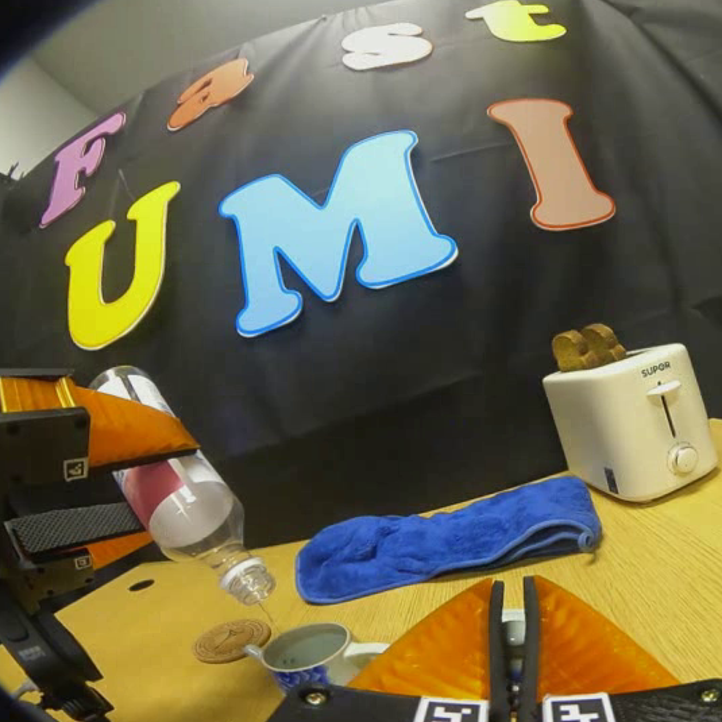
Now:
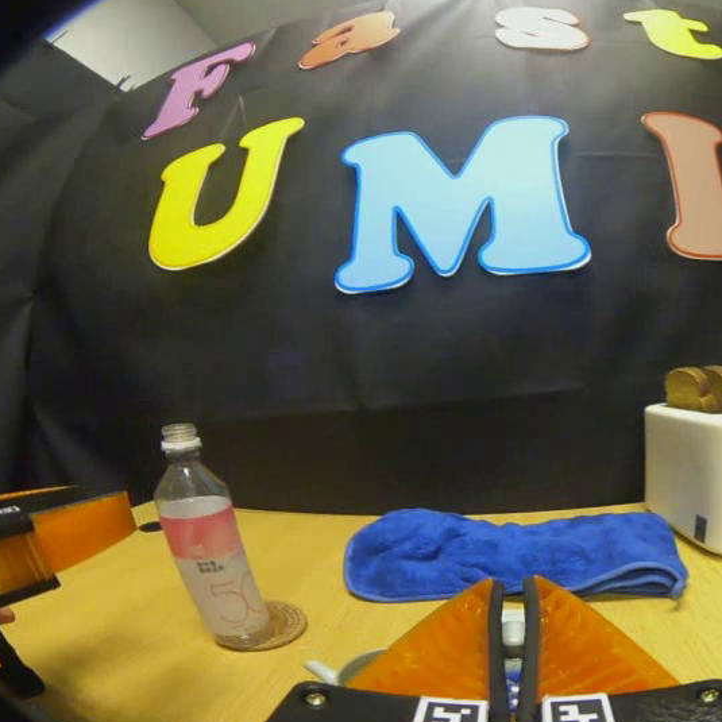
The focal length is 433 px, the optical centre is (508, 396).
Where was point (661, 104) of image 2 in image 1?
[507, 93]
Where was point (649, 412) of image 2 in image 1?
[546, 382]
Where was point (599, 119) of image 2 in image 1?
[449, 121]
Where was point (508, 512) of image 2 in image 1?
[445, 505]
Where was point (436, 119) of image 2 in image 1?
[298, 155]
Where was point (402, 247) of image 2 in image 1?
[288, 283]
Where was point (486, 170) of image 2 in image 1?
[349, 194]
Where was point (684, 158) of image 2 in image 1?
[535, 139]
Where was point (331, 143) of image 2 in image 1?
[208, 199]
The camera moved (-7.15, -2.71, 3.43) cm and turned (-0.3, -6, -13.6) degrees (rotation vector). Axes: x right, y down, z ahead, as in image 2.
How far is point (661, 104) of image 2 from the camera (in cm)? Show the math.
Match in image 1: (507, 93)
Lens distortion: too large to triangulate
Depth by eye ≈ 63.7 cm
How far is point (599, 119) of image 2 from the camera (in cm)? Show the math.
Match in image 1: (449, 121)
Lens distortion: too large to triangulate
Depth by eye ≈ 63.3 cm
